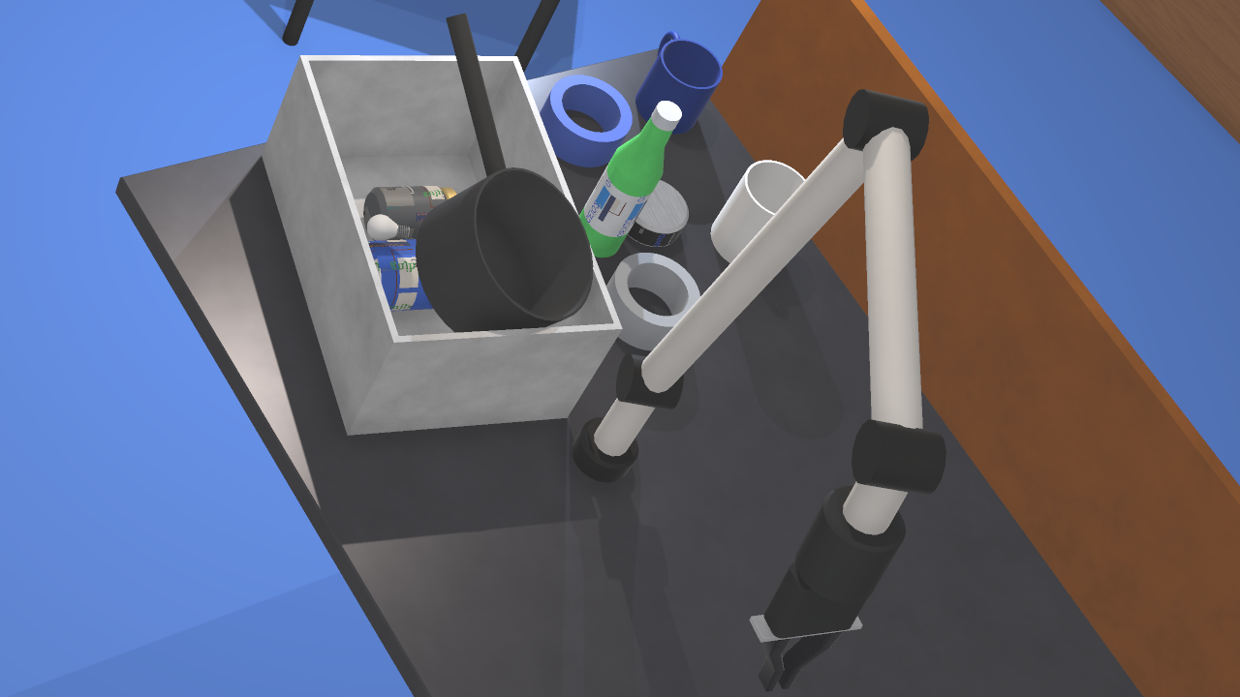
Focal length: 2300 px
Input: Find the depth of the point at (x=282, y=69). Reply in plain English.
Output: The point at (x=282, y=69) sits about 3.90 metres away.
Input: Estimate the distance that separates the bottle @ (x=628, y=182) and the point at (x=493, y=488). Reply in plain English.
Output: The distance is about 0.40 metres.
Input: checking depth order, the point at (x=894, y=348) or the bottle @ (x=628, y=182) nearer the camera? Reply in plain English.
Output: Looks like the point at (x=894, y=348).
